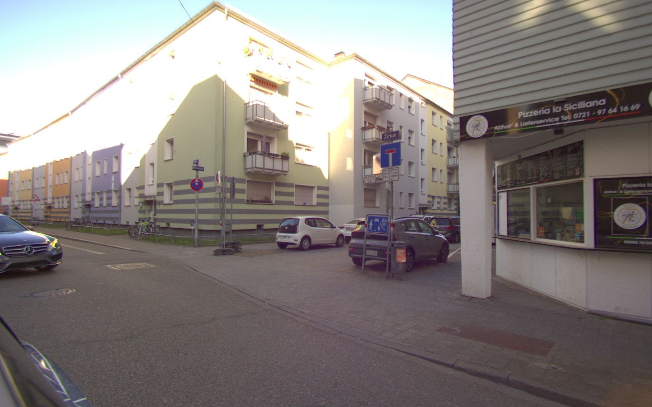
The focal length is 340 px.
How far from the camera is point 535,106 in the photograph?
5438 mm

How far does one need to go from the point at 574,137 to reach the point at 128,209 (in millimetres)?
27503

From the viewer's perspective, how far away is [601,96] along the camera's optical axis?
16.2 ft

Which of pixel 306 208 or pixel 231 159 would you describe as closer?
pixel 231 159

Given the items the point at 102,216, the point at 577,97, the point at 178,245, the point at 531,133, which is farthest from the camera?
the point at 102,216

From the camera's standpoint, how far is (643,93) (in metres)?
4.66

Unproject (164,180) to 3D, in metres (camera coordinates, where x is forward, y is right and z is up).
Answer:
(21.66, -10.00, 1.33)

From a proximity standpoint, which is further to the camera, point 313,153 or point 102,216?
point 102,216

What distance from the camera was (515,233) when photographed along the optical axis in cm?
782

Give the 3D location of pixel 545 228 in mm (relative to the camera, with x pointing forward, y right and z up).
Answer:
(6823, 4515, -501)

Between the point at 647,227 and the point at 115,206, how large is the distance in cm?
3204

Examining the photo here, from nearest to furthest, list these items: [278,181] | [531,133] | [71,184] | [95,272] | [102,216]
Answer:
[531,133] → [95,272] → [278,181] → [102,216] → [71,184]

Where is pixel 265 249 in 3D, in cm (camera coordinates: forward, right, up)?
(1525, -249, -206)

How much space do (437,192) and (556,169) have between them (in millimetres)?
28970

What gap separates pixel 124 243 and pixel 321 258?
1201 centimetres

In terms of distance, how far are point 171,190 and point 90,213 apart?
612 inches

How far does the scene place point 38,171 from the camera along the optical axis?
45.5 m

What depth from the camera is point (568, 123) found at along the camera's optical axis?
5.43 meters

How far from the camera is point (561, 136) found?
20.3ft

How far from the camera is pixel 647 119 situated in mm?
5044

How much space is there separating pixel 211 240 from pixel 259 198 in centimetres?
393

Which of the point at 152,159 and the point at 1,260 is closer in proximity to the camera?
the point at 1,260

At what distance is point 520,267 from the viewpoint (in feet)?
24.9
